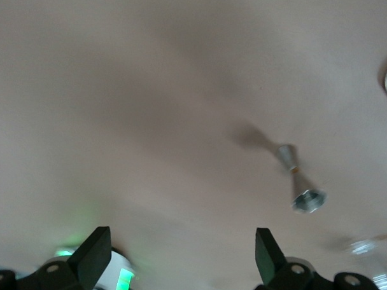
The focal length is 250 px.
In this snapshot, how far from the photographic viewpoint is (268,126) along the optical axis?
0.40m

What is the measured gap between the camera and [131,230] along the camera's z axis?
1.853 feet

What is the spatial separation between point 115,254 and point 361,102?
61.5 centimetres

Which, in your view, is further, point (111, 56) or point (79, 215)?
point (79, 215)

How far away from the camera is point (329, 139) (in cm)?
42.8

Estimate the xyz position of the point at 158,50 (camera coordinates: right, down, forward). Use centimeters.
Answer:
(-4.6, -12.2, 32.2)

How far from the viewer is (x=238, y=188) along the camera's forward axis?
497mm

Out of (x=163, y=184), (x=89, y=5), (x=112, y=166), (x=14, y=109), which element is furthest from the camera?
(x=163, y=184)

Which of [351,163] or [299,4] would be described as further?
[351,163]

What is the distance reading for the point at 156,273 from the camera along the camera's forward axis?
705 mm

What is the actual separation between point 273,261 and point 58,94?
1.163ft

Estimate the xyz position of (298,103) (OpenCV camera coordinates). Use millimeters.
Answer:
(164, -64, 380)

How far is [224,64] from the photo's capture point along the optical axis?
33.7 centimetres

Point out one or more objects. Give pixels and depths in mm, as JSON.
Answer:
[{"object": "brown worktop", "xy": [152, 89], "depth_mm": 355}]

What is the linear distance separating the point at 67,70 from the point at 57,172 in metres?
0.20

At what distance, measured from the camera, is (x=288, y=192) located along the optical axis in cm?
51.2

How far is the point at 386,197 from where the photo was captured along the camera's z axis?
0.54 m

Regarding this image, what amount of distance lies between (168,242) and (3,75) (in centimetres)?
47.3
